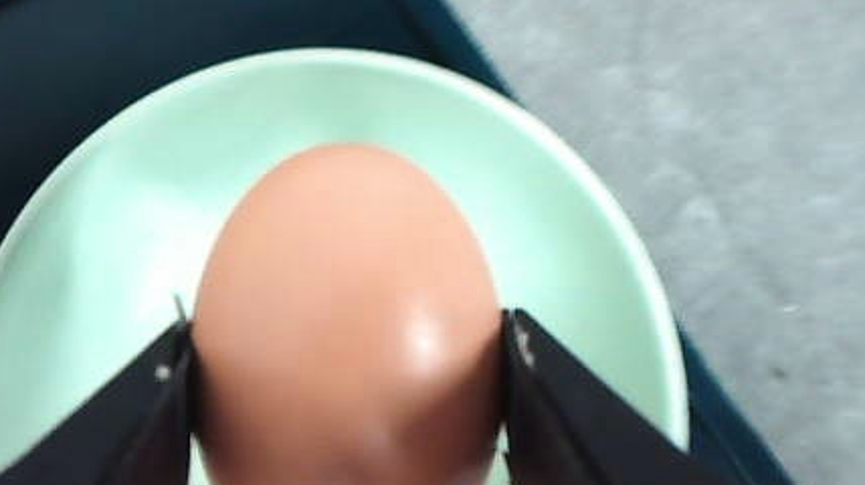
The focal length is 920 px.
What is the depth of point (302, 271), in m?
0.113
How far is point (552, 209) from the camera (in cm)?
19.5
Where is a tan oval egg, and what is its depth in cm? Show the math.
Position in the image: (346, 326)
Endpoints: (201, 369), (498, 369)
Apparent size = 498 - 201 = 297 px
True size ≈ 3.7 cm
Depth = focal length * true size / apparent size = 920 * 3.7 / 297 = 11.5 cm
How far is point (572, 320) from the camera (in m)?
0.199
